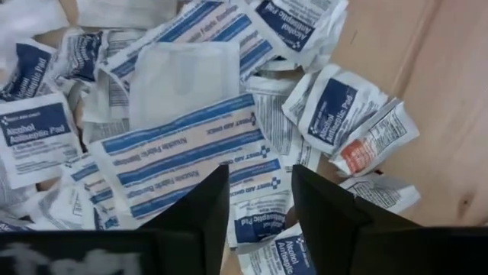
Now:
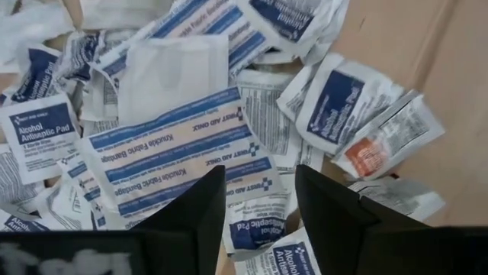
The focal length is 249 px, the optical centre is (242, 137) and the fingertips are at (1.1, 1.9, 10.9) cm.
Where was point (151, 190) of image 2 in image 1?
[164, 191]
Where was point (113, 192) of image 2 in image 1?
[126, 195]
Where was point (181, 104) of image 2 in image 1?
[196, 108]
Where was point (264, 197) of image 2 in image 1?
[272, 195]
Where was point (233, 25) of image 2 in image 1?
[242, 33]
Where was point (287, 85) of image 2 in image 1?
[291, 91]
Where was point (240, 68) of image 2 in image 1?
[248, 74]
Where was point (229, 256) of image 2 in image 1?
[232, 250]
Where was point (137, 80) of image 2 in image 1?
[149, 84]
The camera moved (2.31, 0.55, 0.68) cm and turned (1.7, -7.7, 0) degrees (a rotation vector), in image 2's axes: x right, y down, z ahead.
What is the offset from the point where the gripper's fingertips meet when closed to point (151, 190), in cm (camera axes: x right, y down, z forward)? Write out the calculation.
Match in image 1: (164, 191)
Lens distortion: small
With the camera's turn undone = (164, 191) rotated by (-1.7, 7.7, 0) degrees = (199, 197)
Shift in x = 199 - 151 = 48 px
Pixels from centre = 199 - 242 = -43 px
Depth = (focal length × move right - pixels from centre × move ahead) / shift = (249 × 2.31 - (-43) × 0.68) / 48 = (575.19 - (-29.24)) / 48 = 604.43 / 48 = 12.6 cm
Right of the camera = (x - centre x) × depth / focal length = (151 - 242) × 12.6 / 249 = -4.6 cm
Down from the camera = (y - centre y) × depth / focal length = (190 - 137) × 12.6 / 249 = 2.7 cm
From the fingertips = (right, down, depth) - fingertips = (-4.6, 2.7, 12.6) - (1.1, 1.9, 10.9) = (-5.7, 0.8, 1.7) cm
Is that point where the fingertips would close? no
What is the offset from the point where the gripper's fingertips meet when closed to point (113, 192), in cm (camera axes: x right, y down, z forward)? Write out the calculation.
Match in image 1: (126, 195)
Lens distortion: small
With the camera's turn undone = (126, 195) rotated by (-1.7, 7.7, 0) degrees = (164, 200)
Shift in x = 164 - 113 = 51 px
Pixels from centre = 164 - 242 = -78 px
Depth = (focal length × move right - pixels from centre × move ahead) / shift = (249 × 2.31 - (-78) × 0.68) / 51 = (575.19 - (-53.04)) / 51 = 628.23 / 51 = 12.3 cm
Right of the camera = (x - centre x) × depth / focal length = (113 - 242) × 12.3 / 249 = -6.4 cm
Down from the camera = (y - centre y) × depth / focal length = (192 - 137) × 12.3 / 249 = 2.7 cm
From the fingertips = (right, down, depth) - fingertips = (-6.4, 2.7, 12.3) - (1.1, 1.9, 10.9) = (-7.5, 0.8, 1.4) cm
Is that point where the fingertips would close? no
